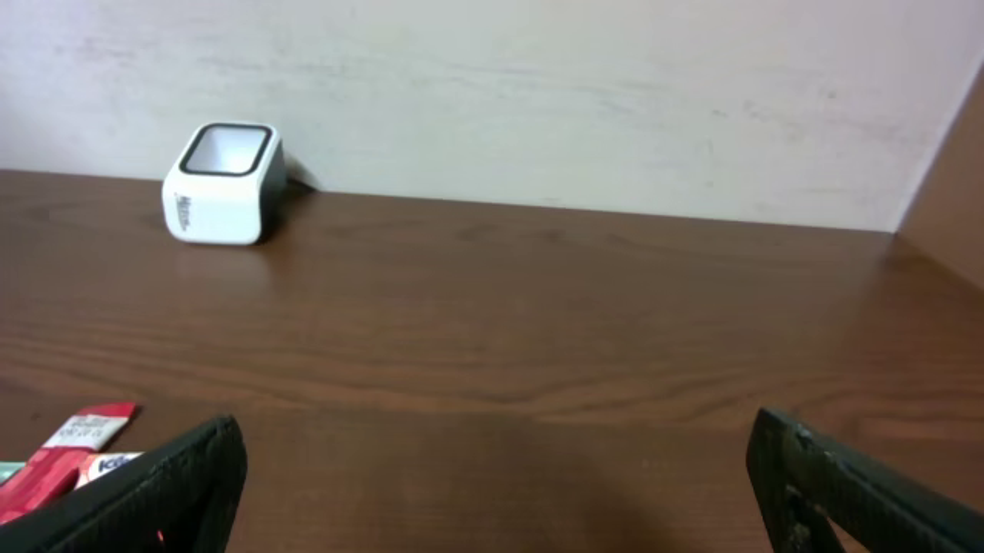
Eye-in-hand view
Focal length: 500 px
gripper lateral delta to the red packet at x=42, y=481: 9 in to the left
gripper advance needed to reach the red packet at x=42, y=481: 4 in
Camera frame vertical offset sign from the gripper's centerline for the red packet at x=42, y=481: down
